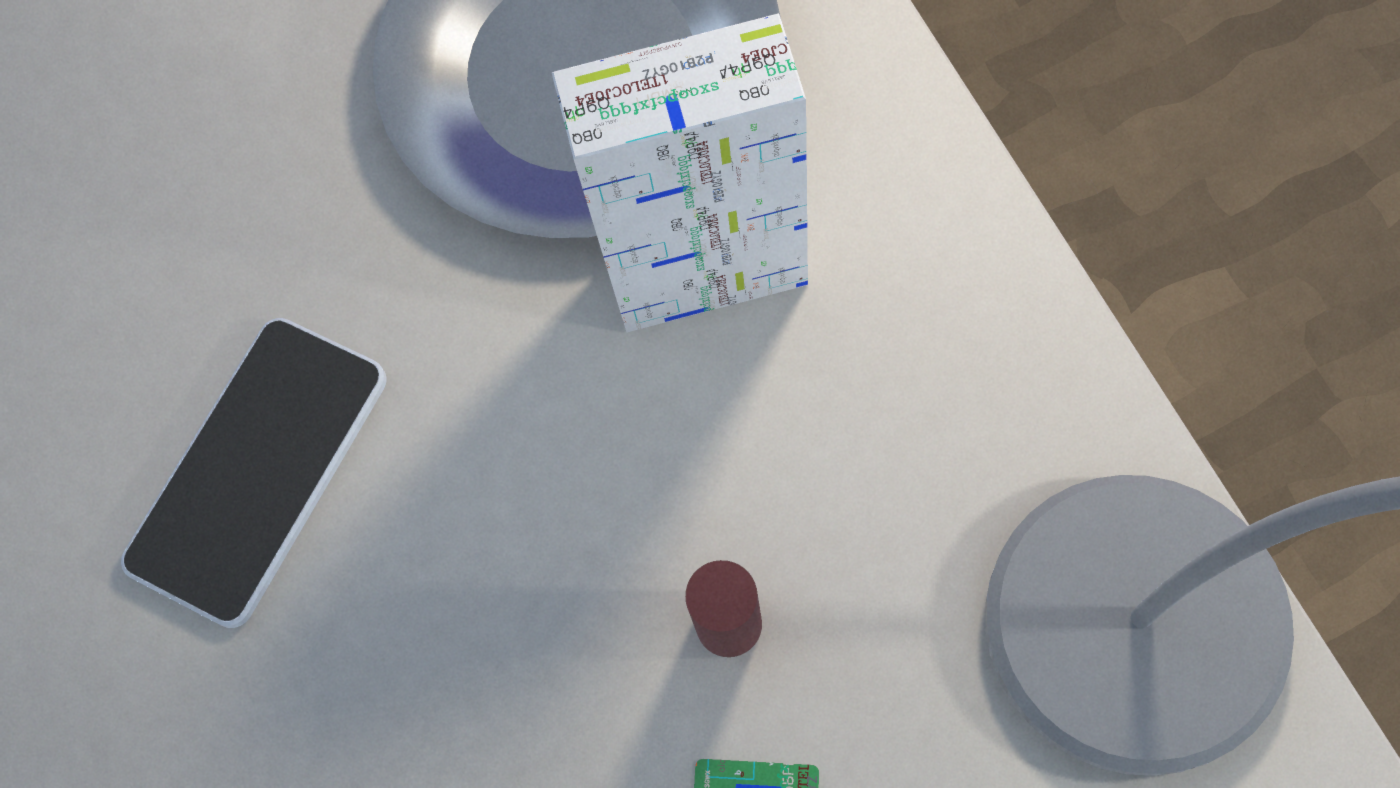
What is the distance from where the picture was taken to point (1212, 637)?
0.691m

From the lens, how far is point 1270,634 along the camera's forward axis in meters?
0.689

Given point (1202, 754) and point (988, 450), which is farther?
point (988, 450)

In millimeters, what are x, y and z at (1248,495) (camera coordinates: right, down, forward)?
(509, 94, 1495)

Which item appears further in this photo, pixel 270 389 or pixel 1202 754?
pixel 270 389

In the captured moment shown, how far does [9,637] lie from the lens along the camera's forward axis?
2.445ft

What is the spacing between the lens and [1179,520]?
70.8 cm

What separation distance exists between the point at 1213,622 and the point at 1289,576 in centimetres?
84.1

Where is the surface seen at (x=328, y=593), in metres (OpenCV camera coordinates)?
(-0.171, 0.092, 0.742)

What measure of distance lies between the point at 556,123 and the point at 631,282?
0.130 m

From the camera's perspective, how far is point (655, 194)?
64.6 centimetres

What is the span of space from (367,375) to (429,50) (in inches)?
6.88

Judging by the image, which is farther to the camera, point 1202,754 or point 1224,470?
point 1224,470

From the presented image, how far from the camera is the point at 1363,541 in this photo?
1474 mm

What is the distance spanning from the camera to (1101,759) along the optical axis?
2.231 feet

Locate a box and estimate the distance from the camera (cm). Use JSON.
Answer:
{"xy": [693, 169], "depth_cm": 63.5}

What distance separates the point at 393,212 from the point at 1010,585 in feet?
1.152

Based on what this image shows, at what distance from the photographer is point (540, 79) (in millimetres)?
817
